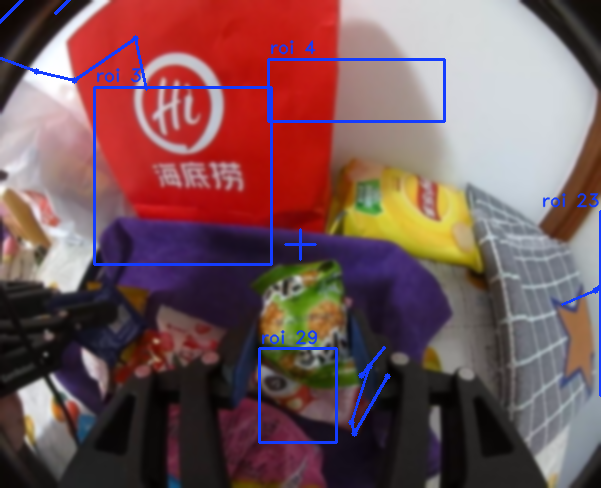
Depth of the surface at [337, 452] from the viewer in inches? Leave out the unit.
4.9
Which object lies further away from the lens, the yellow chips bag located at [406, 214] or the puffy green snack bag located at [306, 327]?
yellow chips bag
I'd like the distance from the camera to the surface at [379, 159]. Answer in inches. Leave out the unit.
10.4
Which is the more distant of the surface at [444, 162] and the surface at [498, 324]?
surface at [444, 162]
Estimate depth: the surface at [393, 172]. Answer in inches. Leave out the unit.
9.3
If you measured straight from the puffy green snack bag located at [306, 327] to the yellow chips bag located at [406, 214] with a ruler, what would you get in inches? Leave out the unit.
6.6
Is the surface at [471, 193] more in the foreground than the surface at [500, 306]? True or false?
false
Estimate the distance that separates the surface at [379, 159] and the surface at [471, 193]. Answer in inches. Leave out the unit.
5.7
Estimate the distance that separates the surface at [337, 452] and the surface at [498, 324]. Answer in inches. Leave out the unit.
7.5
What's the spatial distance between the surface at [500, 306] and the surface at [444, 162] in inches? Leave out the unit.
7.8
